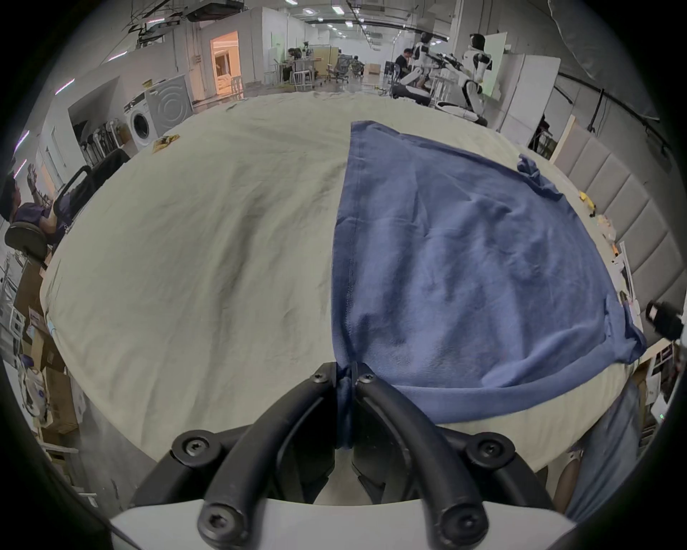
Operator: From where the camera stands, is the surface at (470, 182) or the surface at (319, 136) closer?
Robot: the surface at (470, 182)
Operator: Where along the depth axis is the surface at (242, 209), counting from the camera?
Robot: 0.194 m
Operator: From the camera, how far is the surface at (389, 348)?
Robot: 0.125 m
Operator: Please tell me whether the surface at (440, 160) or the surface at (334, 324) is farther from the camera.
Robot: the surface at (440, 160)
